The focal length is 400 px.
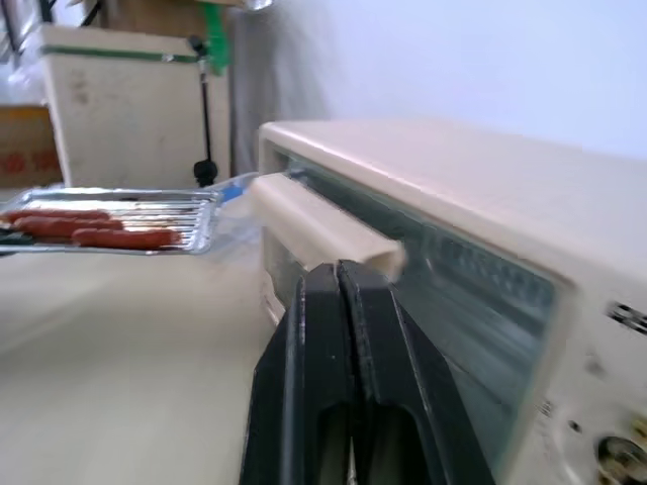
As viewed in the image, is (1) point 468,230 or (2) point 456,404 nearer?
(2) point 456,404

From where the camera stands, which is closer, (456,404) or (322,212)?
(456,404)

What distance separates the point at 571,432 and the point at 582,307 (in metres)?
0.051

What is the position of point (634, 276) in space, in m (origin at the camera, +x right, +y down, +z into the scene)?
(0.100, 0.012, 0.125)

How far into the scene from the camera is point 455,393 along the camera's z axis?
62 millimetres

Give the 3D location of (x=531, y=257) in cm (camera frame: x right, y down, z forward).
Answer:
(8.2, 0.7, 15.2)

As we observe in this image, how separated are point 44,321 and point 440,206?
404 millimetres

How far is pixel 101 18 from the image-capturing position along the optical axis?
35.68 inches

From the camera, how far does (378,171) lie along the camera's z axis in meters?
0.216

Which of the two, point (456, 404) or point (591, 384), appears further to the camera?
point (591, 384)

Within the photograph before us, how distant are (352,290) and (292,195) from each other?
169 millimetres

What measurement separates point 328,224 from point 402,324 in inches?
5.19

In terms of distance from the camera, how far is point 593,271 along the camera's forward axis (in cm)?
13.6

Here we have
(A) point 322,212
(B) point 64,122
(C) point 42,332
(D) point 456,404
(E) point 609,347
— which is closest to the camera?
(D) point 456,404

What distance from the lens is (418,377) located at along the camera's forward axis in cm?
6.2

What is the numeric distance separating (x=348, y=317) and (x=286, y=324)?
0.037 feet

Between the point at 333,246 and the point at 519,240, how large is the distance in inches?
2.98

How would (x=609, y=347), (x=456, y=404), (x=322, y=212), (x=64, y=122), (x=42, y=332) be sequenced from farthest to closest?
(x=64, y=122) > (x=42, y=332) > (x=322, y=212) > (x=609, y=347) > (x=456, y=404)

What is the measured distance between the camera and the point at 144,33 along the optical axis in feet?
2.791

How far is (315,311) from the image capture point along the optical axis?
0.071m

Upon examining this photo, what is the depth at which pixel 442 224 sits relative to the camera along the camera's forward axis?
0.176 m

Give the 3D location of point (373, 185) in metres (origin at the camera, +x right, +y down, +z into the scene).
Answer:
(0.031, -0.029, 0.218)

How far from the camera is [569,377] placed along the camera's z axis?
150mm
